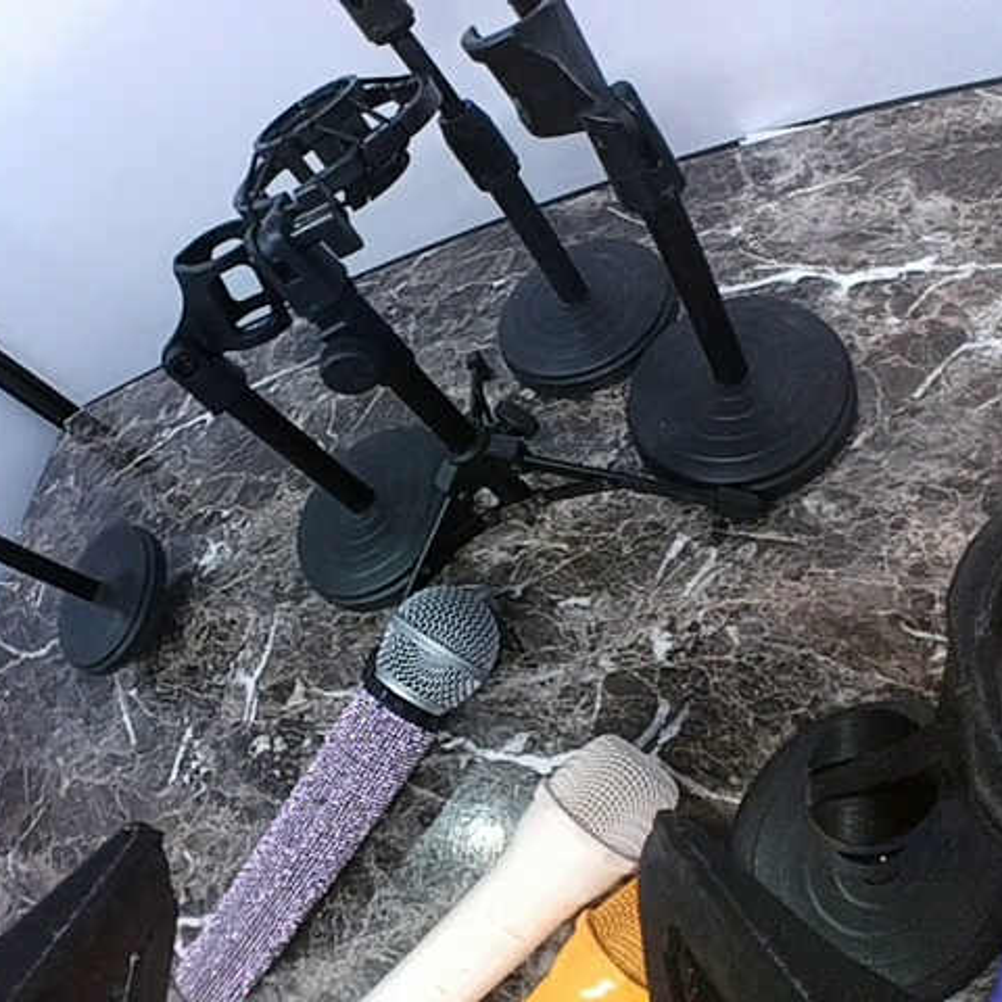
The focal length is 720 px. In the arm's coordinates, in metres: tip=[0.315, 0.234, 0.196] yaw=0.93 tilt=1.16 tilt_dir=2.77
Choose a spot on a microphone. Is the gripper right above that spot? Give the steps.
Microphone: pixel (439, 646)
Where the gripper would land: (685, 900)
Error right in the picture ≈ -0.077 m
Error up in the picture ≈ 0.112 m
Picture right, in the arm's axes = (cos(yaw), sin(yaw)) = (cos(0.93), sin(0.93)) = (0.598, 0.802)
Picture up, in the arm's axes = (-sin(yaw), cos(yaw)) = (-0.802, 0.598)
Move = error right · picture right + error up · picture up = -0.077 · (0.598, 0.802) + 0.112 · (-0.802, 0.598) = (-0.136, 0.005) m
Goal = tip + move = (0.315, 0.234) + (-0.136, 0.005) = (0.179, 0.239) m
Length of the move = √((-0.136)² + 0.005²) = 0.136 m
Lined up (within 0.02 m)? 0.136 ≥ 0.02, so no
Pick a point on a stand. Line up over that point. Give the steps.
Stand: pixel (742, 401)
Where the gripper would land: (685, 900)
Error right in the picture ≈ 0.070 m
Error up in the picture ≈ 0.192 m
Picture right, in the arm's axes = (cos(yaw), sin(yaw)) = (cos(0.93), sin(0.93)) = (0.598, 0.802)
Picture up, in the arm's axes = (-sin(yaw), cos(yaw)) = (-0.802, 0.598)
Move = error right · picture right + error up · picture up = 0.070 · (0.598, 0.802) + 0.192 · (-0.802, 0.598) = (-0.112, 0.171) m
Goal = tip + move = (0.315, 0.234) + (-0.112, 0.171) = (0.203, 0.405) m
Length of the move = √((-0.112)² + 0.171²) = 0.204 m
Lined up already (within 0.02 m)? 0.204 ≥ 0.02, so no
